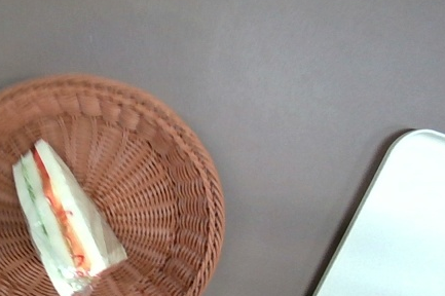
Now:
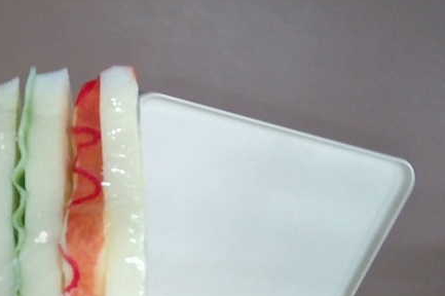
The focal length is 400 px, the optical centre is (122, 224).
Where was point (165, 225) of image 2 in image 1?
[399, 255]
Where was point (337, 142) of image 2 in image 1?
out of view
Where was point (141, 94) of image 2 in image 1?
[408, 126]
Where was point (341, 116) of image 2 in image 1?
out of view
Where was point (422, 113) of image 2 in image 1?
out of view
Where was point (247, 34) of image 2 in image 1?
out of view
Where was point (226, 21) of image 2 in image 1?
out of view
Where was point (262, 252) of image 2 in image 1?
out of view
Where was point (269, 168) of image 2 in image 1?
out of view
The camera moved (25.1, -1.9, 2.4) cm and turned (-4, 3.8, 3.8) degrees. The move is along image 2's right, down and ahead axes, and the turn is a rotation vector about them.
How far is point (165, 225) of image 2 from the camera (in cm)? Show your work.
Match in image 1: (399, 255)
Lens distortion: small
Corrected for the turn = (399, 255) rotated by (4, -3.8, -3.8) degrees = (362, 210)
Shift in x = 362 - 165 = 197 px
Pixels from centre = 362 - 122 = 240 px
Depth = (focal length * move right - pixels from centre * move ahead) / shift = (400 * 25.1 - 240 * 2.4) / 197 = (10040 - 576) / 197 = 9464 / 197 = 48.0 cm
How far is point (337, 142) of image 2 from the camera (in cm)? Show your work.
Match in image 1: out of view, so can't triangulate
Estimated depth ~ 46.5 cm
